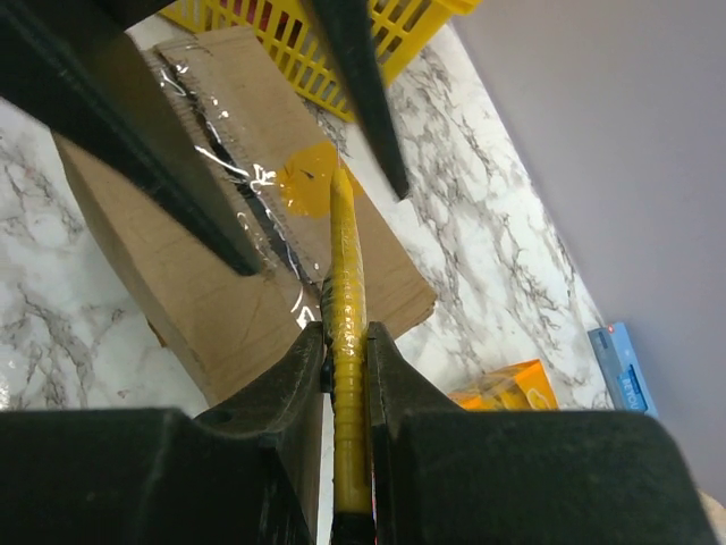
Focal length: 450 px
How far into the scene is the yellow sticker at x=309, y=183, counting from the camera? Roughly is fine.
31cm
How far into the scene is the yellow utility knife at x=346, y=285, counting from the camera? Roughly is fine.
13cm
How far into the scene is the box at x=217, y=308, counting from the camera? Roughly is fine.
26cm
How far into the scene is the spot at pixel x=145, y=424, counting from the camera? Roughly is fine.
4cm
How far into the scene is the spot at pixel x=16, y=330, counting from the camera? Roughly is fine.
36cm
